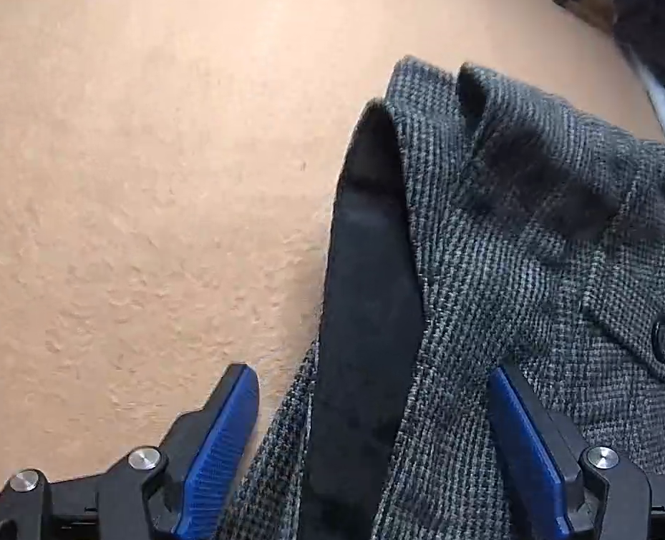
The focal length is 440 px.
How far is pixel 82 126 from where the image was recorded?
0.425ft

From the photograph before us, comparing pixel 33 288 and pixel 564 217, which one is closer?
pixel 33 288

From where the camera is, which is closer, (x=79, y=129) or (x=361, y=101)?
(x=79, y=129)

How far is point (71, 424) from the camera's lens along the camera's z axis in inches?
3.96

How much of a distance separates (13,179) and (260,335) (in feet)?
0.322

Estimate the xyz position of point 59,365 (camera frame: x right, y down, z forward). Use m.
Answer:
(-0.077, 0.027, 0.105)

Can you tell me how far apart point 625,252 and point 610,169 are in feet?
0.111

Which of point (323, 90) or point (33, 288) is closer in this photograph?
point (33, 288)

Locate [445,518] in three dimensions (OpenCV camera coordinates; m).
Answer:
(0.027, 0.062, 0.095)

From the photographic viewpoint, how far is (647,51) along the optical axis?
305mm

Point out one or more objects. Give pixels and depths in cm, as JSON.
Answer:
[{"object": "button", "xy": [663, 338], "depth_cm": 14.1}]

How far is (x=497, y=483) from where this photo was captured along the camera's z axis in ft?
0.327

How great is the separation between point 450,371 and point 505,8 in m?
0.285

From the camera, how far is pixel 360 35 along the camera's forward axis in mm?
193

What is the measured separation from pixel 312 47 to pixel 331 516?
0.179 m

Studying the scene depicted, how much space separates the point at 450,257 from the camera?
12.1 cm

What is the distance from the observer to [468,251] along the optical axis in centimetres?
12.3

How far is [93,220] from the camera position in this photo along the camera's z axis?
0.401 feet
